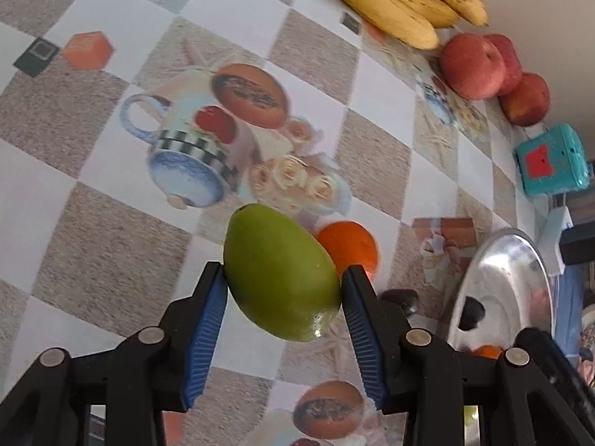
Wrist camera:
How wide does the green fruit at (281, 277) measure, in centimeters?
The real-world width of the green fruit at (281, 277) is close to 4.6 cm.
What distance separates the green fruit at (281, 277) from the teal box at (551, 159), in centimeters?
The Euclidean distance from the green fruit at (281, 277) to the teal box at (551, 159) measures 40.3 cm.
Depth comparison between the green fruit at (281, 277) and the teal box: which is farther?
Of the two, the green fruit at (281, 277) and the teal box, the farther is the teal box.
